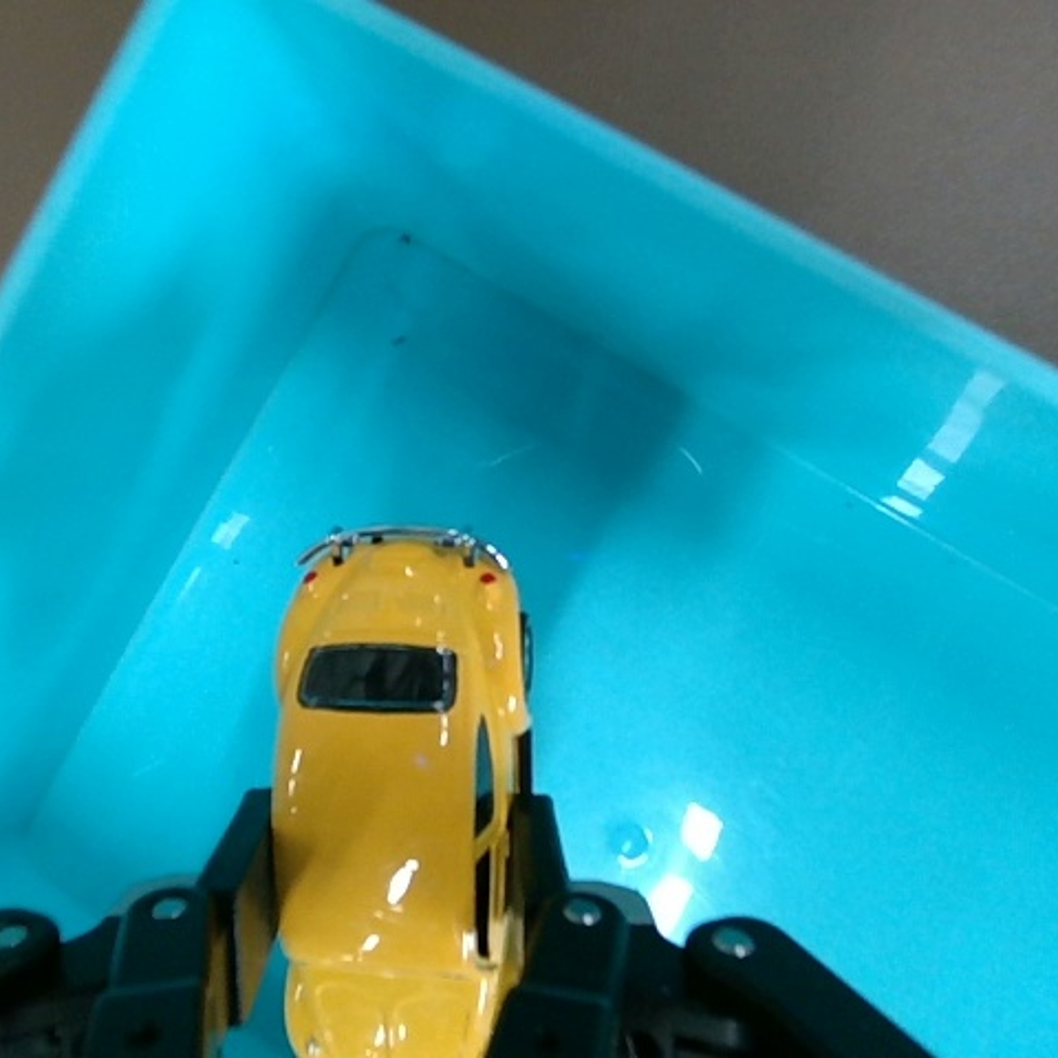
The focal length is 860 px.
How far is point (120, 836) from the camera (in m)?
0.249
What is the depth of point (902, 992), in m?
0.216
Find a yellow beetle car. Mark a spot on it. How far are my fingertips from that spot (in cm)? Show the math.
Where the fingertips would meet: at (403, 843), depth ≈ 16.4 cm
Yellow beetle car: at (402, 765), depth ≈ 13.8 cm
Ahead = object depth − fingertip depth = 13.8 − 16.4 = -2.6 cm
Right of the fingertips ≈ 0.2 cm
Down from the fingertips ≈ -2.2 cm
Total distance = √(ahead² + right² + down²) = √((-2.6)² + 0.2² + (-2.2)²) = 3.4 cm
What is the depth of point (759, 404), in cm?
19.5
